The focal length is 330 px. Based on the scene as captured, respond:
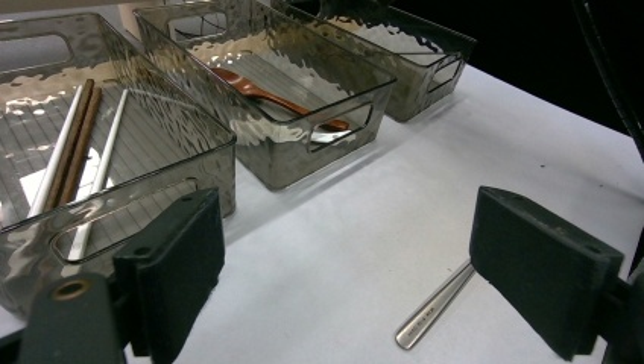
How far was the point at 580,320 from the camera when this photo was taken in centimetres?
6.7

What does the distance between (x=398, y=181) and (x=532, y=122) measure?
272 millimetres

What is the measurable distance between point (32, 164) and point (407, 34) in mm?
491

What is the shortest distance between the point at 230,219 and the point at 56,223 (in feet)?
0.40

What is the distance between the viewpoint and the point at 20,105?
32.9 centimetres

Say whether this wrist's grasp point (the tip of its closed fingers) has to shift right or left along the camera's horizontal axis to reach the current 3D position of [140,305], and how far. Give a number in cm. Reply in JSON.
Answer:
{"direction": "left", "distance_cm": 4.4}

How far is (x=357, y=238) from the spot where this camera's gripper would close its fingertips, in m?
0.17

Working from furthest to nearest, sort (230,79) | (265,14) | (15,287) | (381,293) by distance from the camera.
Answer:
(265,14)
(230,79)
(381,293)
(15,287)

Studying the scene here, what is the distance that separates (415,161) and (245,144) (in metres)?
0.18

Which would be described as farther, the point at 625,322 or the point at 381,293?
the point at 381,293

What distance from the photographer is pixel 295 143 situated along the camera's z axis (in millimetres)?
270

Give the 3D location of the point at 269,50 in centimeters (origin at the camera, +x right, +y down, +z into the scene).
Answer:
(-7.3, -18.4, 45.9)

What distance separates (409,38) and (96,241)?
483 mm

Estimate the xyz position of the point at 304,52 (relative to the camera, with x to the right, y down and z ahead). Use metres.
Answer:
(-0.022, -0.162, 0.409)

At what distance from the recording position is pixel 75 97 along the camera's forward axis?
33.5 cm

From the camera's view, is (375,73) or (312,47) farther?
(312,47)

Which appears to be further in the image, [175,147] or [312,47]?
[312,47]

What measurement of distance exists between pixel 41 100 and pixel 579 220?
1.857 ft

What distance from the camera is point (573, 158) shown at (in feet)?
1.37

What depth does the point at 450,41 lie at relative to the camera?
46.5 cm

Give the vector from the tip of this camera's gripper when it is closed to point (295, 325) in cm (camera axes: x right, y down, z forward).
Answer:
(-2.7, 8.7, 10.4)

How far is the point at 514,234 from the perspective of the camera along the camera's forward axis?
0.08 m

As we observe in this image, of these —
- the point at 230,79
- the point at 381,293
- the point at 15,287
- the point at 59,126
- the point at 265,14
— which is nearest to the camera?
the point at 15,287

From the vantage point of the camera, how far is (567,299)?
0.07 meters

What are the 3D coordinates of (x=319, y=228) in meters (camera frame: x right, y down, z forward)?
(-0.002, 0.038, 0.277)

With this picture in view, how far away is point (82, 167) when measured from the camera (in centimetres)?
28.2

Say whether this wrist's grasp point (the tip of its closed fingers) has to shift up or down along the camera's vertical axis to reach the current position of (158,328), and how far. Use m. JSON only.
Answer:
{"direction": "down", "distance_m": 0.021}
